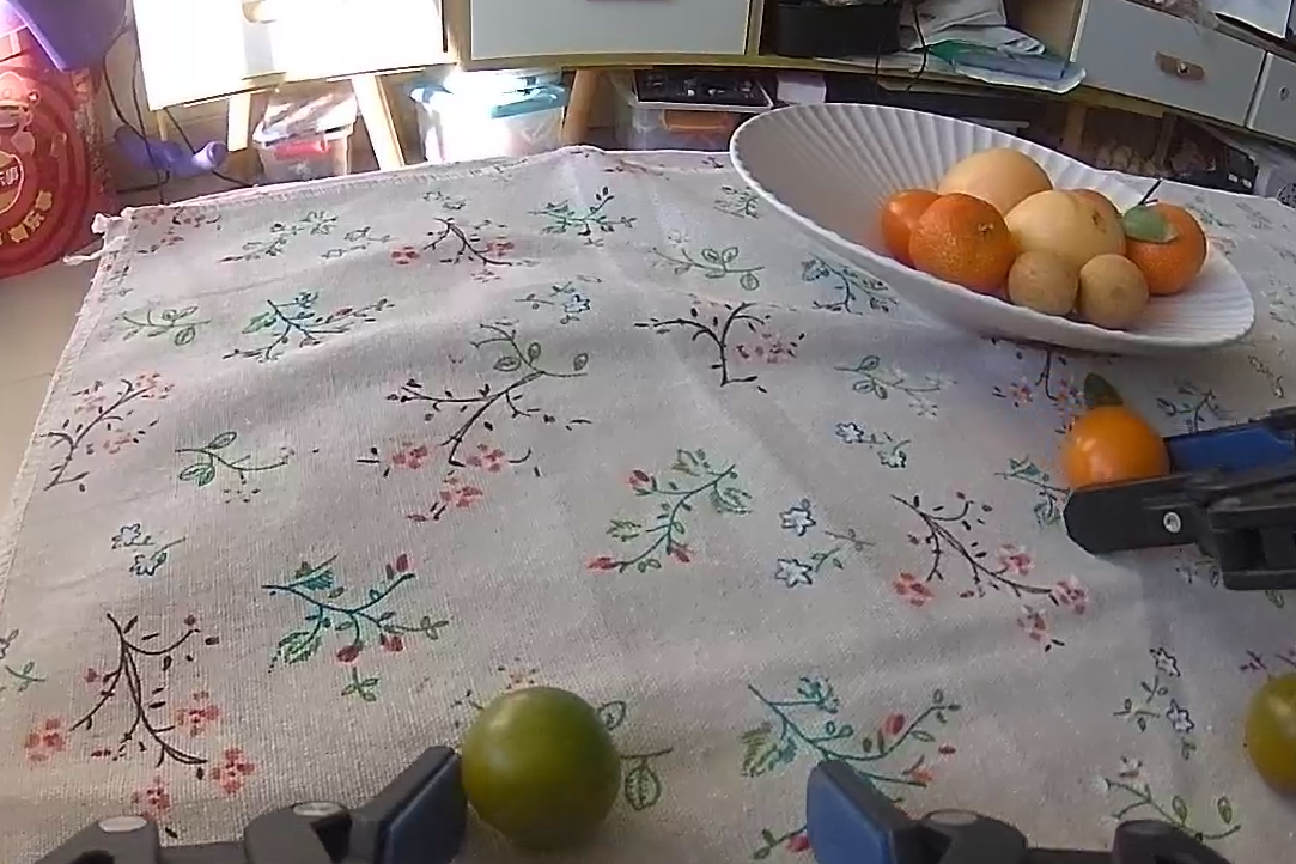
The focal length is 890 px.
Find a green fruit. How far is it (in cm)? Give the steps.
Pixel: (540, 766)
Edge pixels: (520, 689), (560, 848)
Span in pixels = sqrt((560 - 520)^2 + (848 - 689)^2) = 164 px
Actual span ≈ 2.9 cm
Distance from the camera = focal length * actual span / span in pixels = 890 * 2.9 / 164 = 15.7 cm
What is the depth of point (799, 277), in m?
0.32
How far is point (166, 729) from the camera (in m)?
0.17
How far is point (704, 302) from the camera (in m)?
0.28
